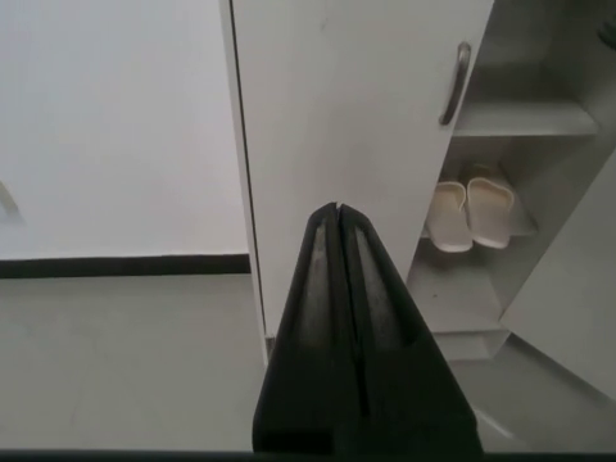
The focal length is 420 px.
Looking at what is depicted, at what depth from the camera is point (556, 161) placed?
675 millimetres

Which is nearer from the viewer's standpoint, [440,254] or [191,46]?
[191,46]

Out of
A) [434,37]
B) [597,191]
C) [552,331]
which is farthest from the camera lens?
[552,331]

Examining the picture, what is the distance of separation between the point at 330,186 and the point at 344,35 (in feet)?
0.597

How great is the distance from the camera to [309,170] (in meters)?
0.498

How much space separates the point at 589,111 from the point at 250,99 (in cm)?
49.1

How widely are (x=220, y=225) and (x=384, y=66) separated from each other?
0.617 meters

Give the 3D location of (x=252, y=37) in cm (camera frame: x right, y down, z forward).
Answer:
(-5.0, -17.3, 37.9)

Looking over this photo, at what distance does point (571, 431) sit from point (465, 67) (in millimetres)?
804

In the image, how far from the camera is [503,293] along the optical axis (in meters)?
0.840

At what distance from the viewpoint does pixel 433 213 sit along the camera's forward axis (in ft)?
2.371

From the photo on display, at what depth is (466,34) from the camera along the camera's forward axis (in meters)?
0.399

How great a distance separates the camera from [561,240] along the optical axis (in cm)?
65.0

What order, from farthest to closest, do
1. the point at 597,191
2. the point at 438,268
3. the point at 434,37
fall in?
the point at 438,268 → the point at 597,191 → the point at 434,37

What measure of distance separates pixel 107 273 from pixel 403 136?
0.839 m

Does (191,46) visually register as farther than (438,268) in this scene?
No

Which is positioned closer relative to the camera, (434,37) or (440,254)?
(434,37)

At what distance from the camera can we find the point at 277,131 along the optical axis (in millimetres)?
452

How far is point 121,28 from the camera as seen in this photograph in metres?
0.643

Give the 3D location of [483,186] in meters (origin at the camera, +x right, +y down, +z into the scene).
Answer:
(0.311, -0.079, 0.755)

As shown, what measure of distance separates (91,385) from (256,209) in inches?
24.19

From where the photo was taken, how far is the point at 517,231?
720 mm

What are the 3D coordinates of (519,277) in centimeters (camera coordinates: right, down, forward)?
(38.7, 8.6, 77.8)
